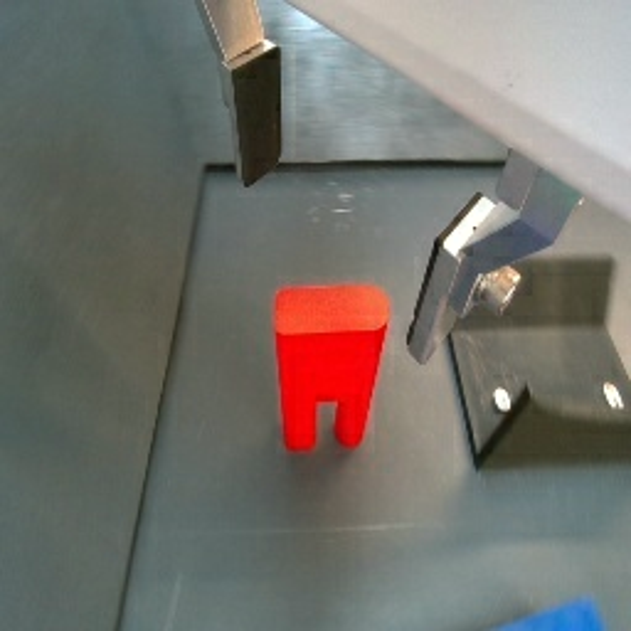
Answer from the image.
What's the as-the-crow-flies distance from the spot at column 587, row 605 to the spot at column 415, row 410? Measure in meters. Approximately 0.118 meters.
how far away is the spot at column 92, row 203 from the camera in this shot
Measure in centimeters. 26.1 centimeters from the camera.
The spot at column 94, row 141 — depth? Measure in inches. Somewhere near 10.9 inches.
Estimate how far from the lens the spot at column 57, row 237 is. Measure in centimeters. Its depth is about 23.6 centimeters.
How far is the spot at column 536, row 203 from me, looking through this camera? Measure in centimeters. Depth: 8.6 centimeters.
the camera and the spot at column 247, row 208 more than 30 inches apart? nope
